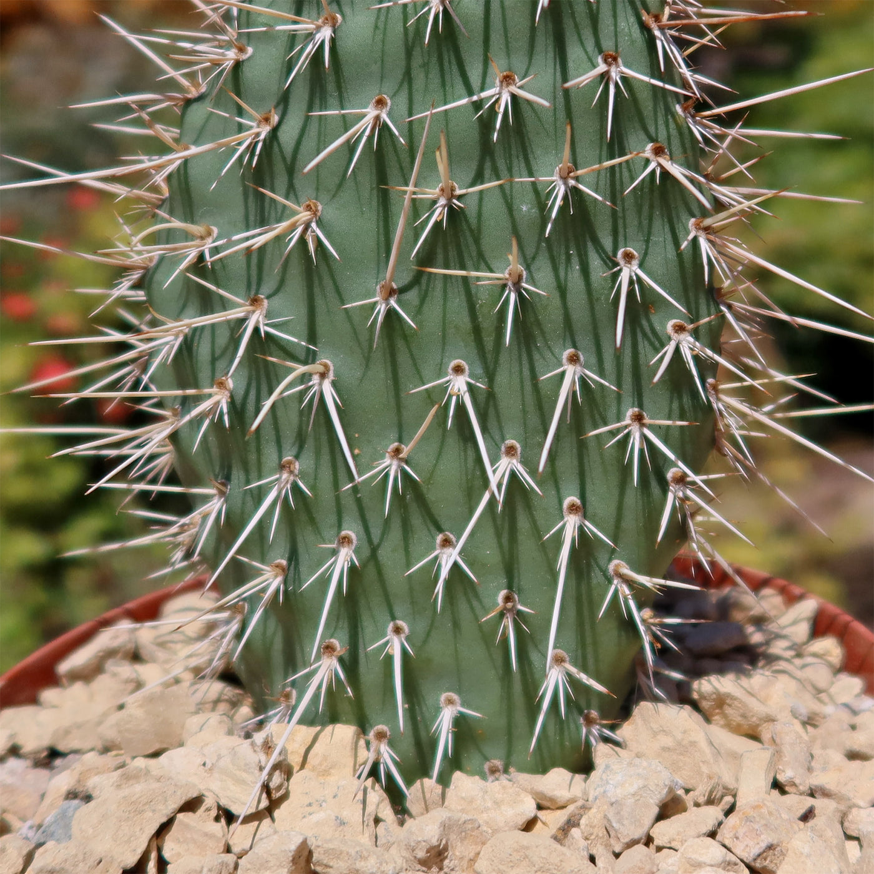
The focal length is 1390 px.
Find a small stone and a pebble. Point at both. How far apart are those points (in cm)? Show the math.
Small stone: at (128, 813), depth: about 20.0 cm
Pebble: at (673, 741), depth: about 21.3 cm
Gap across the image: about 8.1 cm
Depth gap = 21.3 - 20.0 = 1.3 cm
Straight-line distance = sqrt(gap across the image^2 + depth gap^2) = sqrt(8.1^2 + 1.3^2) = 8.2 cm
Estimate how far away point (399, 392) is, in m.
0.203
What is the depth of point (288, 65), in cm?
20.1
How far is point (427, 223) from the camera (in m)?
0.197
